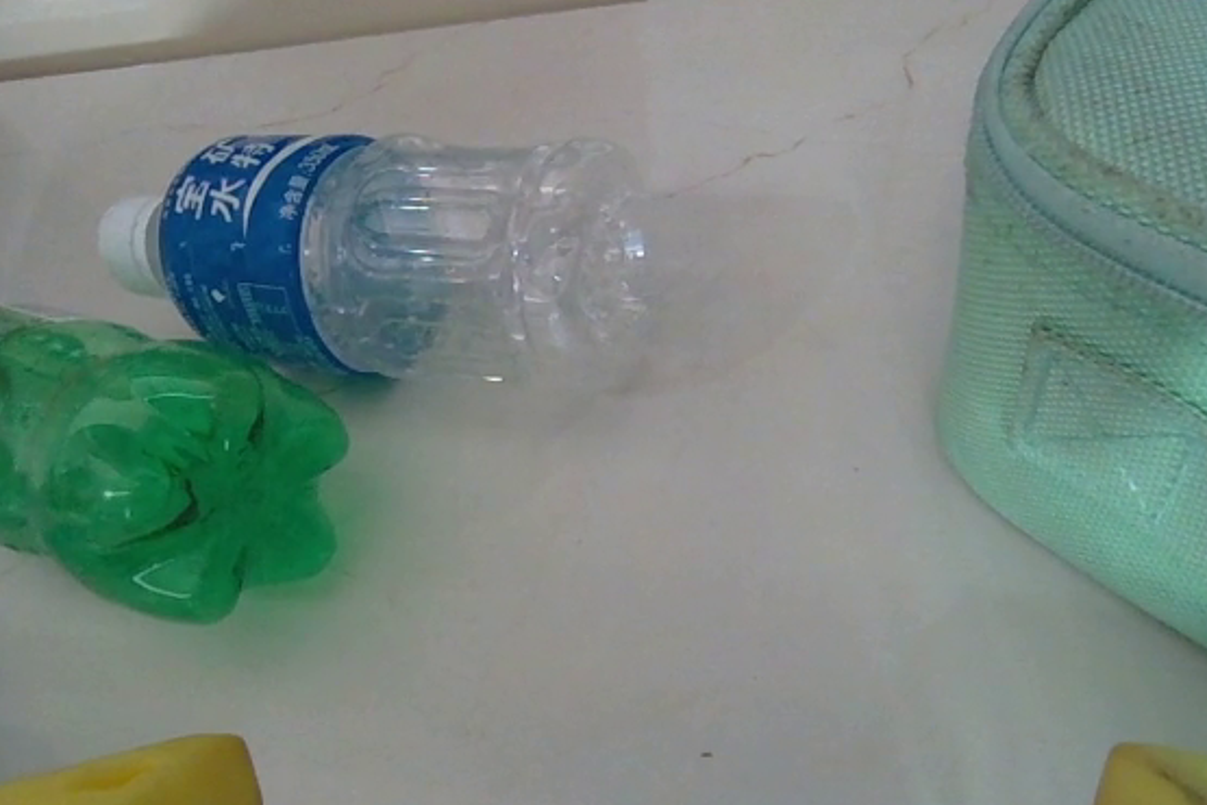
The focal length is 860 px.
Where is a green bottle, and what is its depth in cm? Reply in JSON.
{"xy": [151, 464], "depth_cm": 16.7}
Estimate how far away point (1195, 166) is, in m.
0.12
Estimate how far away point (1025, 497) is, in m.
0.17
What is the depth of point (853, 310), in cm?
23.3
